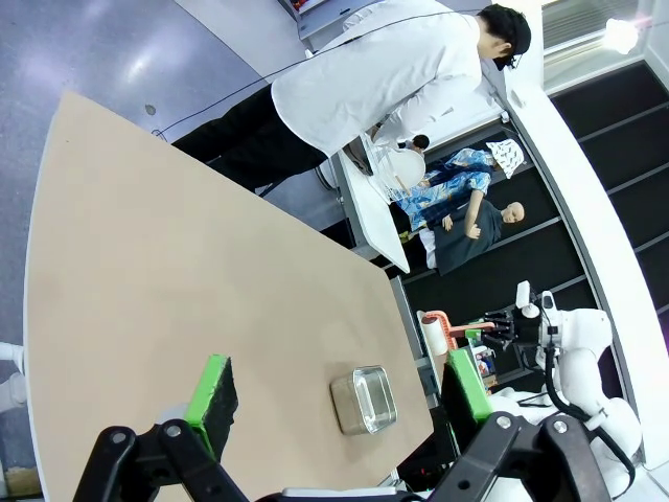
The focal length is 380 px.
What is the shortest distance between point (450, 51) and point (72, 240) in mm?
1056

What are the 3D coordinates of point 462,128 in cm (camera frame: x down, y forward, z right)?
(-125.4, 341.7, 125.4)

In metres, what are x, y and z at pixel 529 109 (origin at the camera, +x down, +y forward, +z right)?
(-1.372, 3.029, 1.820)

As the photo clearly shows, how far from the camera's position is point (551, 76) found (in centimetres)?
294.6

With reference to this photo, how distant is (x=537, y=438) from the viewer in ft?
0.303

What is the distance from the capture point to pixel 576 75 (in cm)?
278.5

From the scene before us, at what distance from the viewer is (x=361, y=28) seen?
1034 mm

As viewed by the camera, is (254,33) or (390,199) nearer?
(390,199)

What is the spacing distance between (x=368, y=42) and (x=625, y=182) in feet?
9.260

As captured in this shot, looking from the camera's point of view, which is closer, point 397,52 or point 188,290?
point 188,290

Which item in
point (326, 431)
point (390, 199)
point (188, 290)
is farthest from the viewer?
point (390, 199)

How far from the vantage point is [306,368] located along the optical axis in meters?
0.626

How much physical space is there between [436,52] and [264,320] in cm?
89.2

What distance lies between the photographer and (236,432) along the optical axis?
0.421 metres

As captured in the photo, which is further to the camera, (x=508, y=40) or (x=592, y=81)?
(x=592, y=81)

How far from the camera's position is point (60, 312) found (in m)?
0.279

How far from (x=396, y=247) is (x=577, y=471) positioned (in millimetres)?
1747

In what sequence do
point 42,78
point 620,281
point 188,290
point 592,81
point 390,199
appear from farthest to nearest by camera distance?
point 592,81, point 620,281, point 390,199, point 42,78, point 188,290

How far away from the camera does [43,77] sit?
1136mm

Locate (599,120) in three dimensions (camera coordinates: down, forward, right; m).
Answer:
(-1.229, 2.682, 2.399)

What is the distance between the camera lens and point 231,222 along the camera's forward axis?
602 mm

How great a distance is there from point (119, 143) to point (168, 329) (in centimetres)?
24.7

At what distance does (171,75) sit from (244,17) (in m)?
1.345
